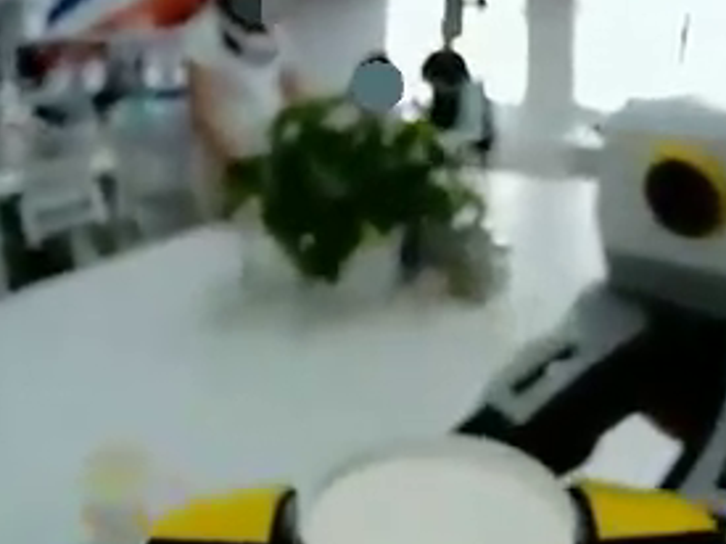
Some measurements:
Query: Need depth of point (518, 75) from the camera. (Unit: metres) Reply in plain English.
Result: Point (518, 75) is at a depth of 5.96 m.
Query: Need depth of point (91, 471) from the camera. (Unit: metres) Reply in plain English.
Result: Point (91, 471) is at a depth of 0.64 m.
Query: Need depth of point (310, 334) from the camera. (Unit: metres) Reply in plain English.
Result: Point (310, 334) is at a depth of 1.01 m.
